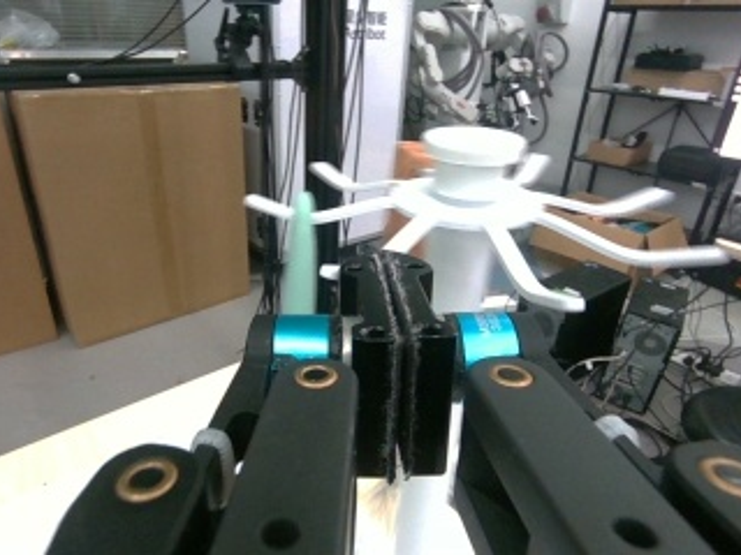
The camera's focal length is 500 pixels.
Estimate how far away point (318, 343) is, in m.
0.086
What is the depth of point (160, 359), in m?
1.837
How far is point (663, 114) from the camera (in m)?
2.677
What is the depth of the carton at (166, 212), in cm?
182.6
